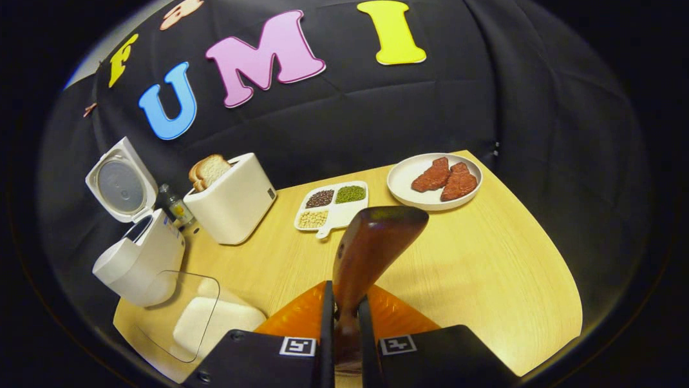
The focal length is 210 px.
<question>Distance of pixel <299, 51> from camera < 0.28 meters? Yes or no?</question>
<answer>no</answer>
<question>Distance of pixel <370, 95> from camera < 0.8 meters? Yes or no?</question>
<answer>yes</answer>
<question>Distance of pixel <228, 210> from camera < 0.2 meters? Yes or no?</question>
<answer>no</answer>
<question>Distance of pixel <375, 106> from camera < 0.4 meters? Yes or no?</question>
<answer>no</answer>
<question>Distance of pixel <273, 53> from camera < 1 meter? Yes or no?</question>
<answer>yes</answer>
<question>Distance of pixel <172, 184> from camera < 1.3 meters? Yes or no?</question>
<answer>yes</answer>
